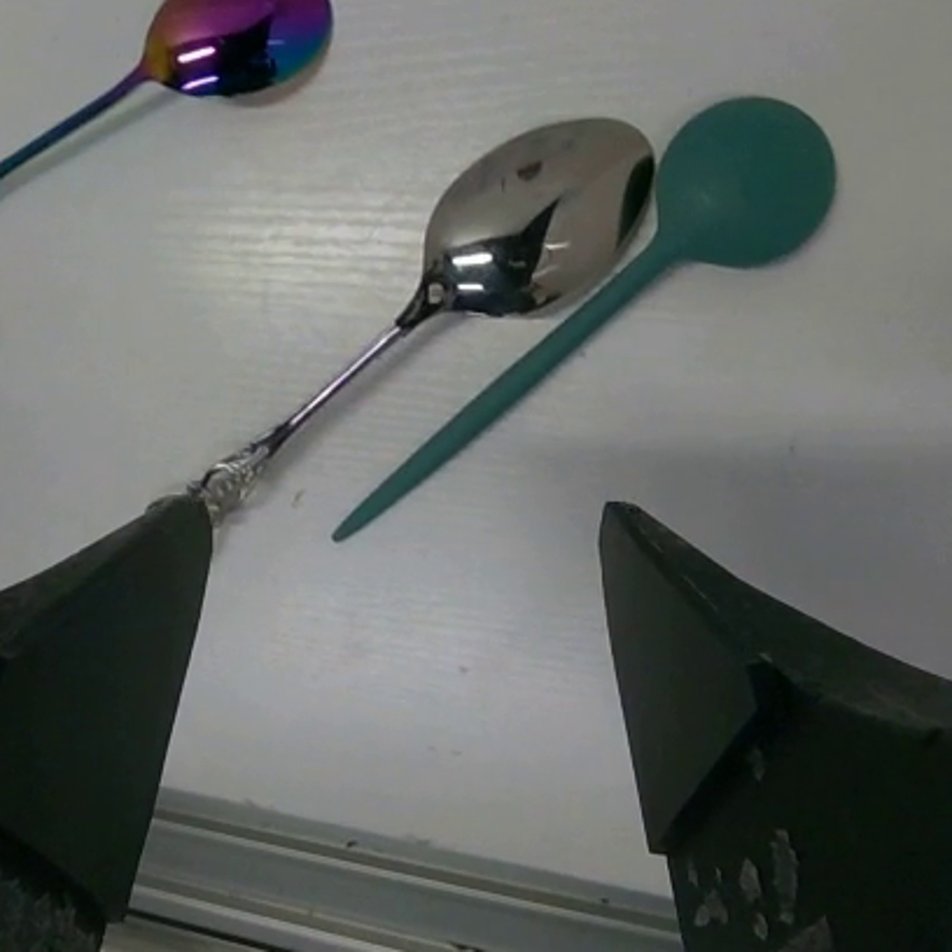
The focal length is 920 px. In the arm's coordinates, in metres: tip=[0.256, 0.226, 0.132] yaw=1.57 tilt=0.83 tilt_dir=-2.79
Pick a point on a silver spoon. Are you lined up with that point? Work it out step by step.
Silver spoon: at (533, 215)
Spot straight below the gripper: (566, 432)
Error right in the picture ≈ -0.008 m
Error up in the picture ≈ 0.060 m
Picture right, in the arm's axes = (cos(yaw), sin(yaw)) = (cos(1.57), sin(1.57)) = (0.001, 1.000)
Picture up, in the arm's axes = (-sin(yaw), cos(yaw)) = (-1.000, 0.001)
Move = error right × picture right + error up × picture up = -0.008 × (0.001, 1.000) + 0.060 × (-1.000, 0.001) = (-0.060, -0.008) m
Target = tip + move = (0.256, 0.226) + (-0.060, -0.008) = (0.196, 0.218) m
Distance to move = √((-0.060)² + (-0.008)²) = 0.061 m
Lined up (within 0.02 m)? 0.061 ≥ 0.02, so no
